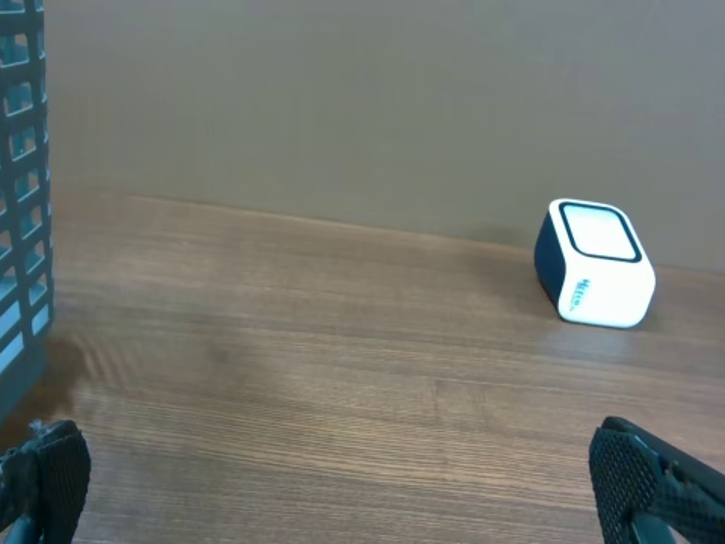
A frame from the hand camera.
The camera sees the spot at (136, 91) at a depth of 54.9 cm.
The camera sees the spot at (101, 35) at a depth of 52.0 cm.
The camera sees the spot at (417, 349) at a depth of 41.6 cm.
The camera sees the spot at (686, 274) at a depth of 63.3 cm.
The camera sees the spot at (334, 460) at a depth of 30.4 cm.
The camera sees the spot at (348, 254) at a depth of 54.8 cm.
